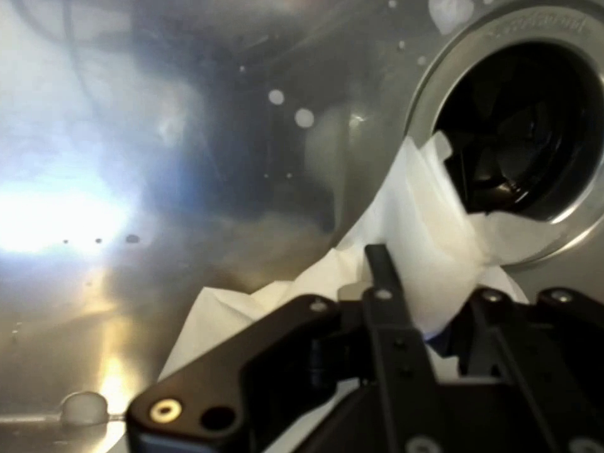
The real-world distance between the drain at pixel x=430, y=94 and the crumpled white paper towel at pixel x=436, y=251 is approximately 7.8 centimetres.
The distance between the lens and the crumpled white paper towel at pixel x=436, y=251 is 13.5 centimetres.
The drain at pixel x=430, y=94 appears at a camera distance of 18.4 centimetres.
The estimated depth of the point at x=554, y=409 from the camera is 7.7 centimetres.
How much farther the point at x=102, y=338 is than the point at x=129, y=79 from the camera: 2.9 centimetres.
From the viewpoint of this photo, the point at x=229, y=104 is 17.1 centimetres away.
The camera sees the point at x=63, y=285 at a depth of 18.2 centimetres.
